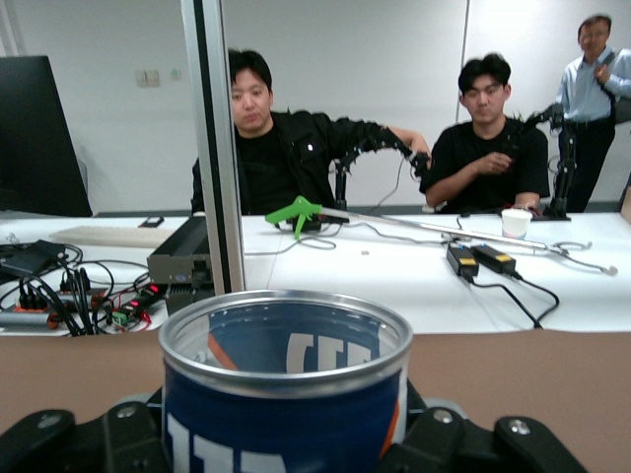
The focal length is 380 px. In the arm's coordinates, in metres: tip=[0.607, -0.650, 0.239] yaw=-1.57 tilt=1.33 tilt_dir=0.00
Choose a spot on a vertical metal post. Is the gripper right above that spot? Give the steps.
Vertical metal post: pixel (202, 17)
Where the gripper would land: (294, 384)
Error right in the picture ~ -0.115 m
Error up in the picture ~ 0.343 m
Picture right, in the arm's axes = (cos(yaw), sin(yaw)) = (cos(-1.57), sin(-1.57)) = (0.001, -1.000)
Picture up, in the arm's axes = (-sin(yaw), cos(yaw)) = (1.000, 0.001)
Move = error right * picture right + error up * picture up = -0.115 * (0.001, -1.000) + 0.343 * (1.000, 0.001) = (0.343, 0.115) m
Goal = tip + move = (0.607, -0.650) + (0.343, 0.115) = (0.950, -0.535) m
Length of the move = sqrt(0.343**2 + 0.115**2) = 0.362 m
Lined up (within 0.02 m)? 0.362 >= 0.02, so no
